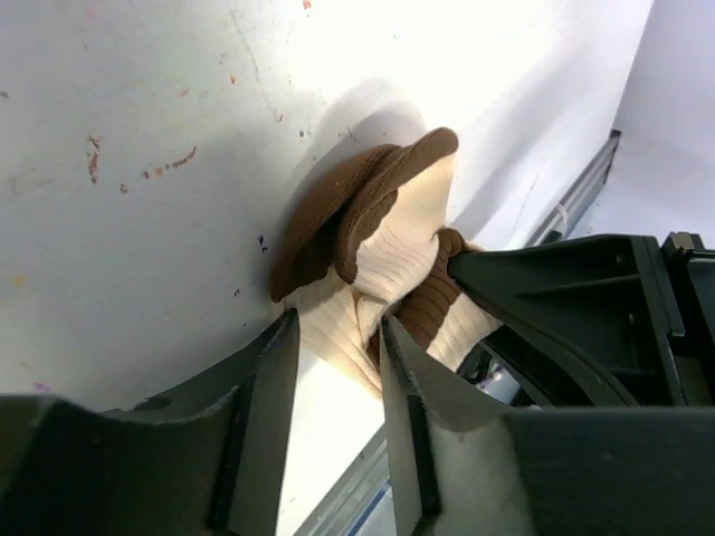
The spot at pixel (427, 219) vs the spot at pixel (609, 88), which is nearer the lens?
the spot at pixel (427, 219)
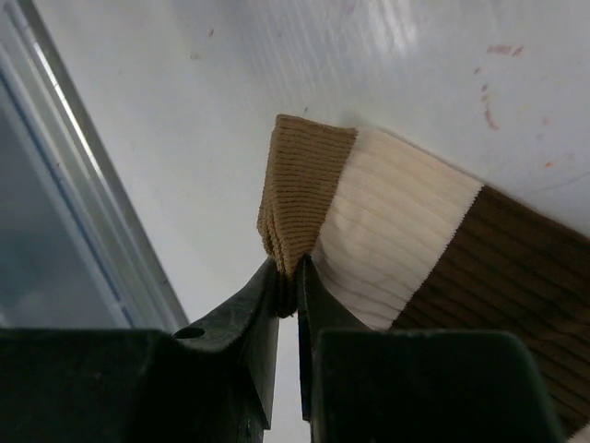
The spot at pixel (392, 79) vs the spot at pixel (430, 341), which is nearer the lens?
the spot at pixel (430, 341)
